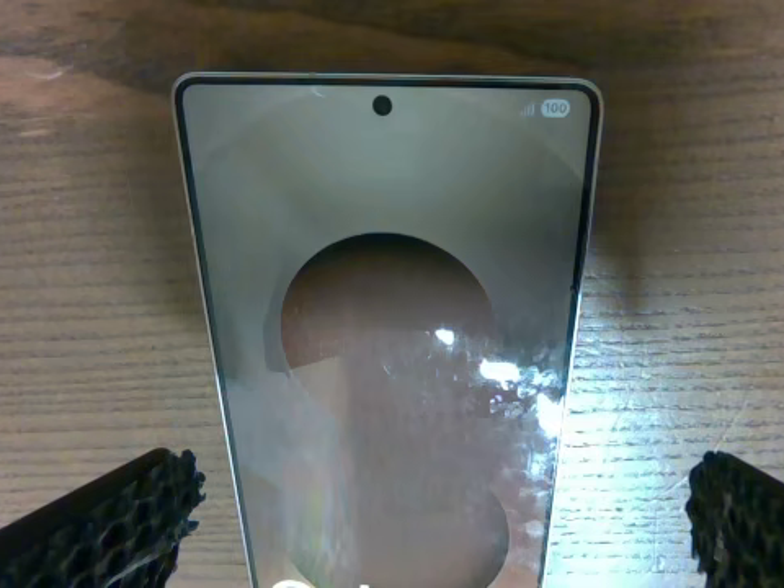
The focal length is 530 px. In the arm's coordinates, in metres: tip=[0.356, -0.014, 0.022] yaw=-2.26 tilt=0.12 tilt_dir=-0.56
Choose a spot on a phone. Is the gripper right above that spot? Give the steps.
Phone: pixel (391, 190)
Going straight down, the gripper lands at: (441, 408)
Gap right in the picture ≈ -0.011 m
Gap up in the picture ≈ 0.048 m
Picture right, in the arm's axes = (cos(yaw), sin(yaw)) = (cos(-2.26), sin(-2.26)) = (-0.636, -0.772)
Picture up, in the arm's axes = (-sin(yaw), cos(yaw)) = (0.772, -0.636)
Move = gap right × picture right + gap up × picture up = -0.011 × (-0.636, -0.772) + 0.048 × (0.772, -0.636) = (0.044, -0.022) m
Goal = tip + move = (0.356, -0.014) + (0.044, -0.022) = (0.400, -0.036) m
Distance to move = √(0.044² + (-0.022)²) = 0.049 m
Lined up (within 0.02 m)? 0.049 ≥ 0.02, so no
